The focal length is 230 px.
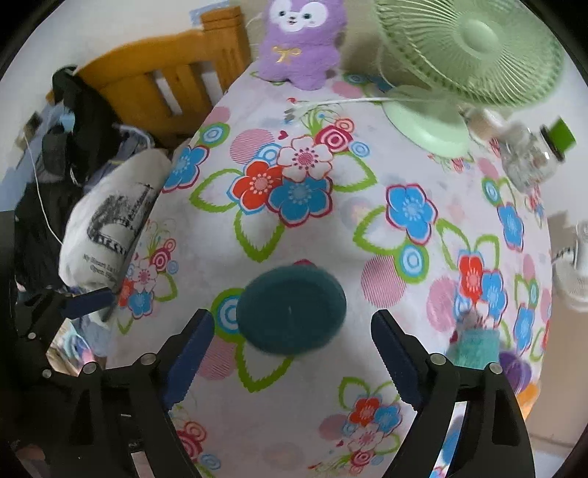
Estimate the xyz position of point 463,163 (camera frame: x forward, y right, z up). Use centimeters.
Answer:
(27.1, 28.2, 14.5)

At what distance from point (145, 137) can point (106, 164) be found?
169 mm

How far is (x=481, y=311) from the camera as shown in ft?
0.69

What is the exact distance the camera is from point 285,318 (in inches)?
4.64

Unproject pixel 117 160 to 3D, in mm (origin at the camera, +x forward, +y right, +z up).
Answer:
(549, -589, 307)

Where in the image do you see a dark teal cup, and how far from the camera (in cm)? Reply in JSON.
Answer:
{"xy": [291, 311], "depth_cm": 11.9}

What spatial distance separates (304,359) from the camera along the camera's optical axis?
0.21 metres

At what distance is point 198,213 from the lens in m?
0.25

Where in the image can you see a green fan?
(466, 55)

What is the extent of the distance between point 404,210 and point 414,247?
0.05m

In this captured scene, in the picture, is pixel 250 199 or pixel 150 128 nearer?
pixel 250 199

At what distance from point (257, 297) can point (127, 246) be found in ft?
1.30

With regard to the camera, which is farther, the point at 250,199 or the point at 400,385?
the point at 250,199

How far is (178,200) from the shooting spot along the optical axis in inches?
10.23

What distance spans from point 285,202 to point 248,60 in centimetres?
35.5

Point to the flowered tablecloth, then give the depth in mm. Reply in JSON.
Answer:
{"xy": [331, 228], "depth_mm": 245}

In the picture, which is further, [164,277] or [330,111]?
[330,111]

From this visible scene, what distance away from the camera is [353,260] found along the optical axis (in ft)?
0.77

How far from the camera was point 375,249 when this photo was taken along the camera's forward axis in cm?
23.7

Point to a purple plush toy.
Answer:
(301, 40)

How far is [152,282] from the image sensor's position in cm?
23.3
